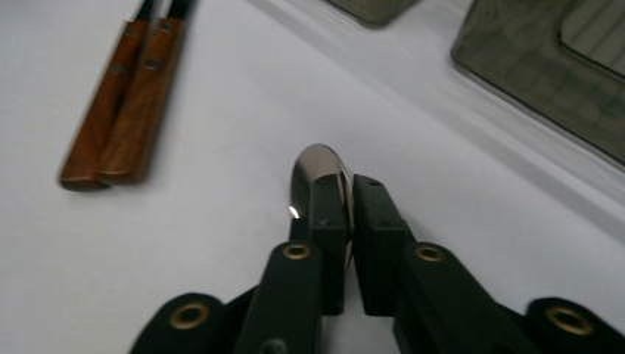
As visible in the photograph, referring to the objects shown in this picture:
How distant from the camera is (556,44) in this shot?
117 millimetres

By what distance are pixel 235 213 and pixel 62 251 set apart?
2.62 inches

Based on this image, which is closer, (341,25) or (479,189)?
(479,189)

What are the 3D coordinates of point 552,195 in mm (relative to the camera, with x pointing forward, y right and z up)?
(125, 94, -7)

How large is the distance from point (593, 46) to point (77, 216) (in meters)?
0.245

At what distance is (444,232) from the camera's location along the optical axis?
0.119 m

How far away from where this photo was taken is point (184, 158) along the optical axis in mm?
139

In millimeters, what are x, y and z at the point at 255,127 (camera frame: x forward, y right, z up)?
(145, -25, 22)

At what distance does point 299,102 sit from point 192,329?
11.6 cm

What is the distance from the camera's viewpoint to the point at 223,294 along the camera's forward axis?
0.112 metres

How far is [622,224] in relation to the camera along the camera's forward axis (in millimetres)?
118

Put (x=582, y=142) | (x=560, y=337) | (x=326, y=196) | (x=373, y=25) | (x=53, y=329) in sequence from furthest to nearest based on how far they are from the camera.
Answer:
(x=373, y=25) → (x=582, y=142) → (x=53, y=329) → (x=326, y=196) → (x=560, y=337)

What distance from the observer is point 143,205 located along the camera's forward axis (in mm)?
129

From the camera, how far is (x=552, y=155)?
5.23 inches

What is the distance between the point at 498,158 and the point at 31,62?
237 millimetres

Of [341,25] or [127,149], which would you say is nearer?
[127,149]

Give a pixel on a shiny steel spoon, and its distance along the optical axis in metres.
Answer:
[317, 171], 0.104 metres

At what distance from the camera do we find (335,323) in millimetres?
105
